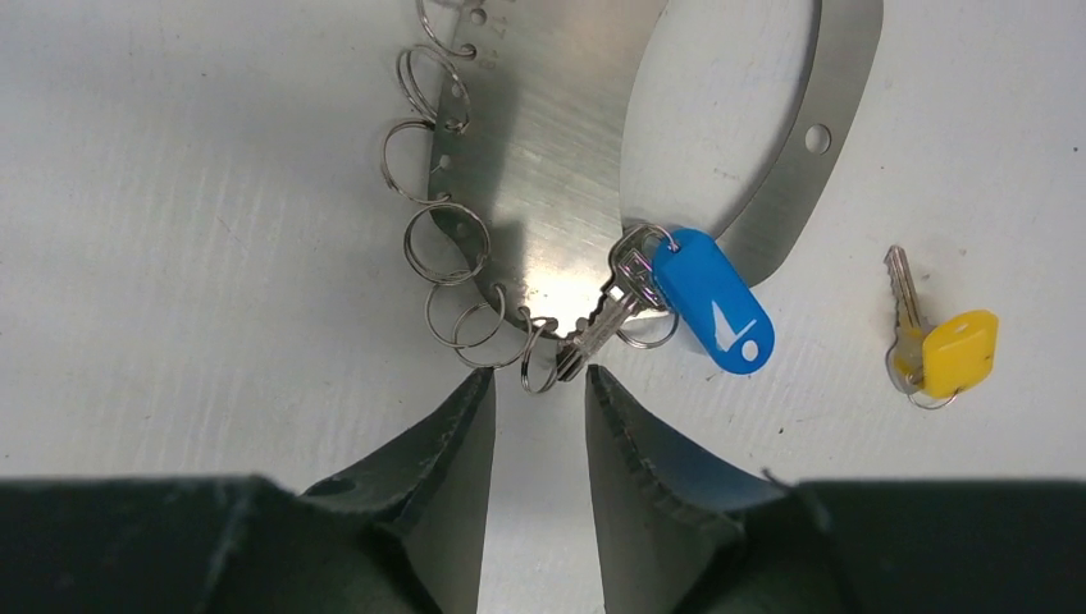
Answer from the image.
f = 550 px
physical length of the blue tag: 44 mm
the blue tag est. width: 21 mm
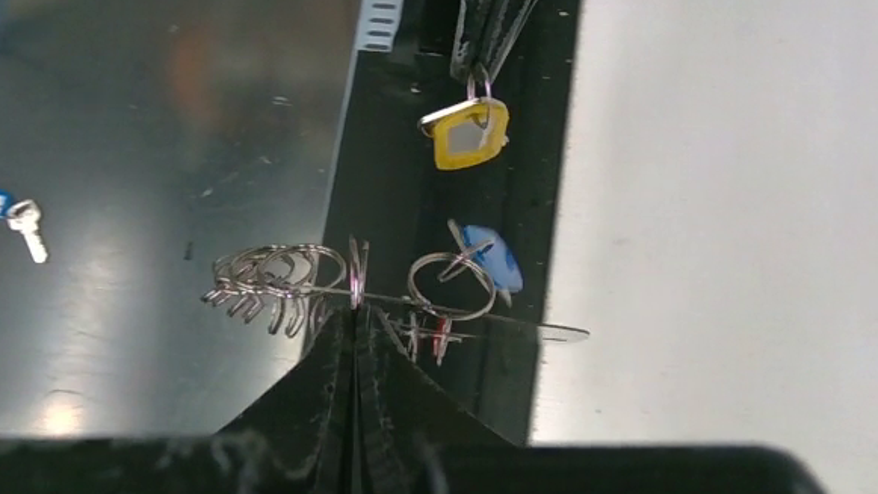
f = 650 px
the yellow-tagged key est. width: 23 mm
